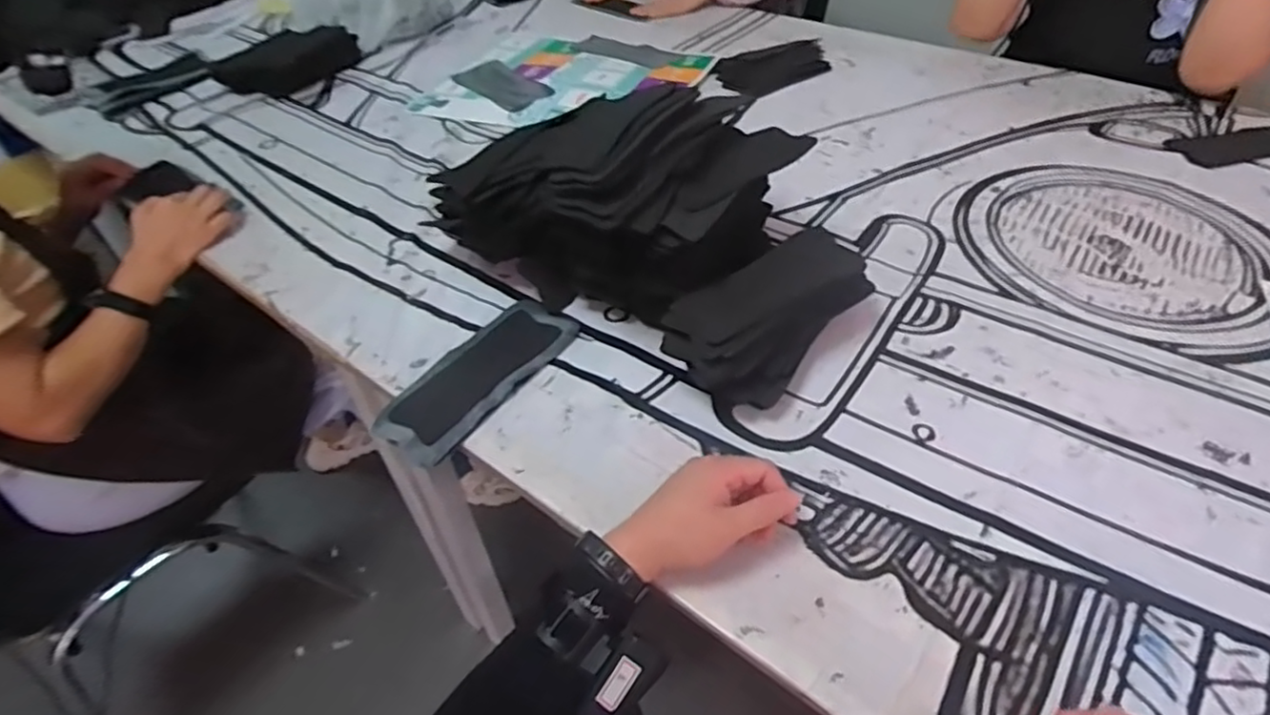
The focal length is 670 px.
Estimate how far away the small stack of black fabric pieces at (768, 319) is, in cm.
66.3
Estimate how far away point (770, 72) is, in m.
1.220
